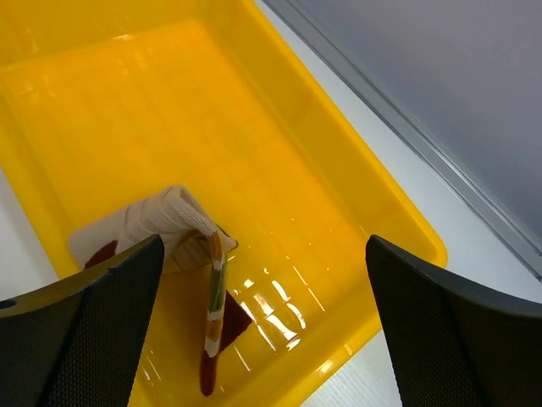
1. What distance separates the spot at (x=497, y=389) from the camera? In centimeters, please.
6.8 cm
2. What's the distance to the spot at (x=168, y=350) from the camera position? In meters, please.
0.243 m
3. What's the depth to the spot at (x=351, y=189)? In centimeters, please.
30.9 cm
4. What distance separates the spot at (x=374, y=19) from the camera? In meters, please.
0.428 m
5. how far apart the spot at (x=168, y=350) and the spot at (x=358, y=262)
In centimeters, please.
18.0 cm
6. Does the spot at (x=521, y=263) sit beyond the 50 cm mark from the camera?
no
